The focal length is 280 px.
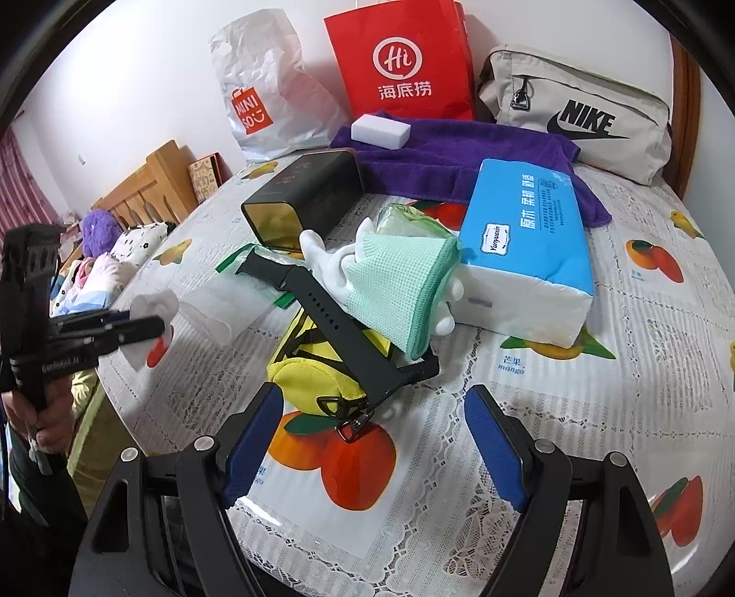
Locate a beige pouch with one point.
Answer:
[579, 110]

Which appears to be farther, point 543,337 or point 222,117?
point 222,117

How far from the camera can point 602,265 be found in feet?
0.62

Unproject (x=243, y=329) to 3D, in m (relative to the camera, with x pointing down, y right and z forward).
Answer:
(0.015, -0.112, 0.225)

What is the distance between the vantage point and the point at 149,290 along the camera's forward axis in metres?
0.31

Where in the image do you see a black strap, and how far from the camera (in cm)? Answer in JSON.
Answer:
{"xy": [331, 317], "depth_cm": 18.3}

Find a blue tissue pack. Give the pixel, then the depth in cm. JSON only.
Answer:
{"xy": [524, 239], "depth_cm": 14.5}

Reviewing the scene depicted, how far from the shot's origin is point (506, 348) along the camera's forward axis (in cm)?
16.8

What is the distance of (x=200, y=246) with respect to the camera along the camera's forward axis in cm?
34.7

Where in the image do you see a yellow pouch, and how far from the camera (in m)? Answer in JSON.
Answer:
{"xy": [317, 372], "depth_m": 0.150}

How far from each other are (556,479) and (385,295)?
0.12 m

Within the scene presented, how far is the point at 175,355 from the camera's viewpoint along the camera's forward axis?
0.23m

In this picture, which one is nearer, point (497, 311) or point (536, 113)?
point (497, 311)

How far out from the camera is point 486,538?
0.10 metres

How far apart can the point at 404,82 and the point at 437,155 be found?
185 mm

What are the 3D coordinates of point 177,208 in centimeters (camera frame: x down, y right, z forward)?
(-39.8, -75.6, 84.1)

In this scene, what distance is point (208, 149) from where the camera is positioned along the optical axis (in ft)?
2.37

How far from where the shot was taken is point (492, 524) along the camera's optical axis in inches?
4.13

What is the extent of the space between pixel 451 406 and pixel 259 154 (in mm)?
616

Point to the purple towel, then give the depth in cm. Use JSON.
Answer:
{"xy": [460, 156], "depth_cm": 34.1}

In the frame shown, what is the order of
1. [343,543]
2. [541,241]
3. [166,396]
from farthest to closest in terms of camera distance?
[166,396], [541,241], [343,543]

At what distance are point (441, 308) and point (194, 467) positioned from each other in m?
0.13

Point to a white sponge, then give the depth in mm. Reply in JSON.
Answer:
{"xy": [380, 130], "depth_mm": 359}
